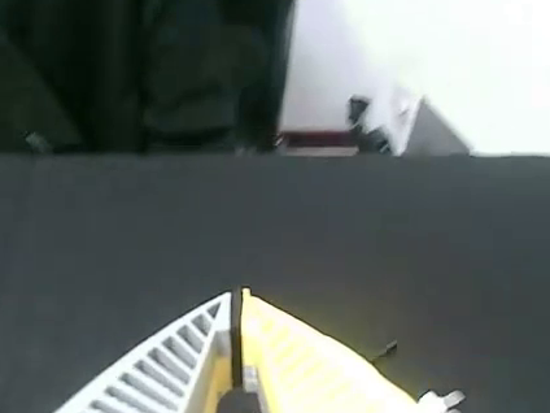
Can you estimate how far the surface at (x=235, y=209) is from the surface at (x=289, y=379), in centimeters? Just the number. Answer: 33
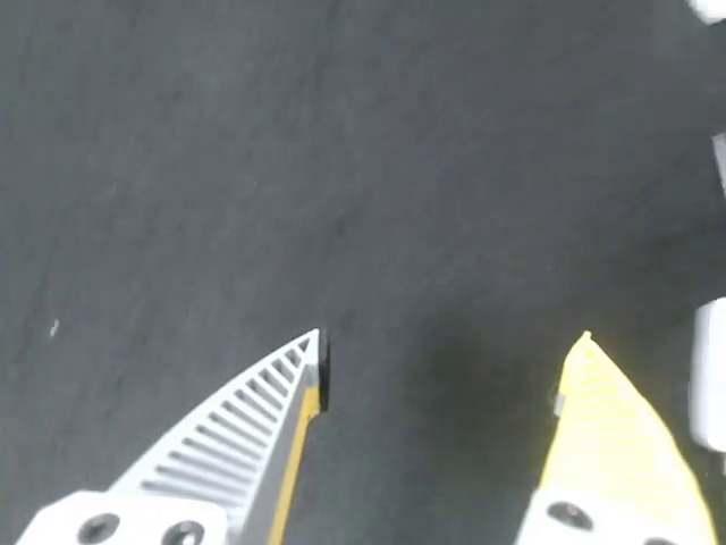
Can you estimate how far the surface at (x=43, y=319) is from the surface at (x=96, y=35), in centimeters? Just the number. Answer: 12
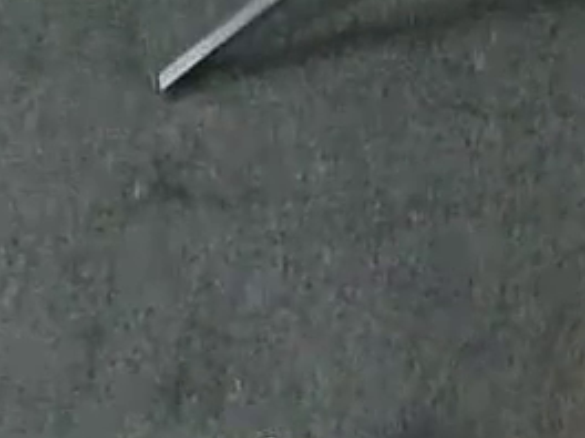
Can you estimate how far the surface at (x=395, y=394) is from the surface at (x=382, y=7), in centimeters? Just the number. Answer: 8
